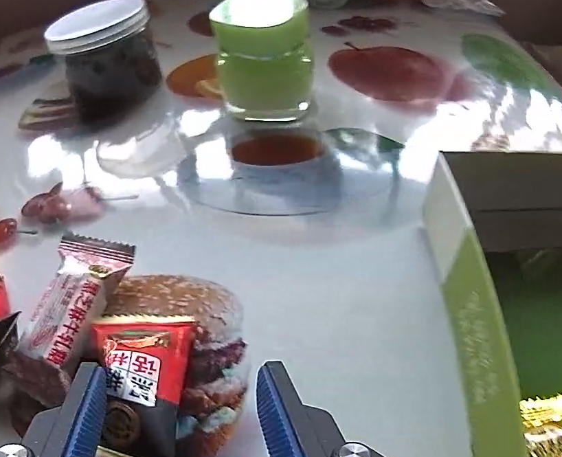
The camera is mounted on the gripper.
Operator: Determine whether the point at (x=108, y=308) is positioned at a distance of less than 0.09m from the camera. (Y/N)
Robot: N
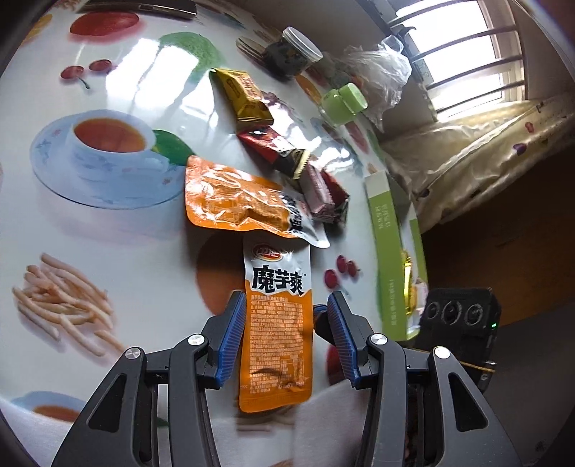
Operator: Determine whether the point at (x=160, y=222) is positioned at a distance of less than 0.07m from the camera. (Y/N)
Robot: N
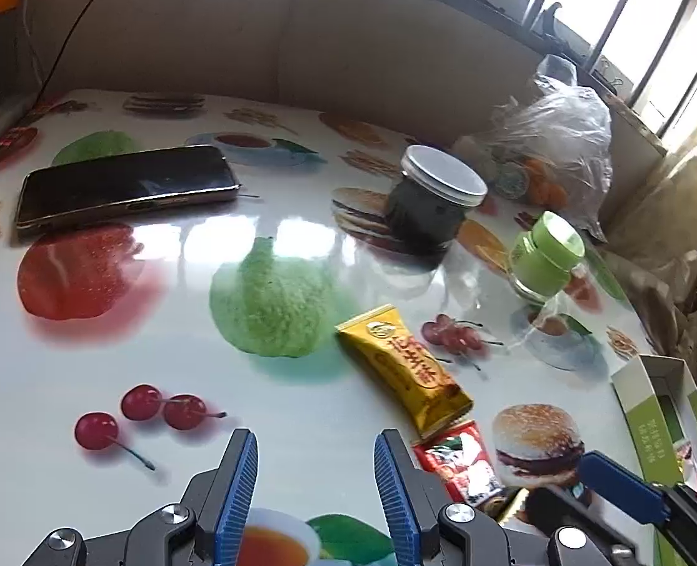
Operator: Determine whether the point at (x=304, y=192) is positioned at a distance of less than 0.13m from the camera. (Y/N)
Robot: N
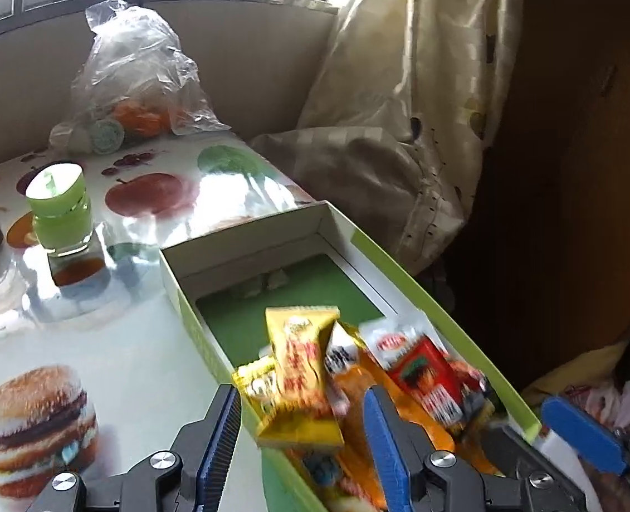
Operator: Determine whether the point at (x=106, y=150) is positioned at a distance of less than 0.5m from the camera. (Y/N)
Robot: Y
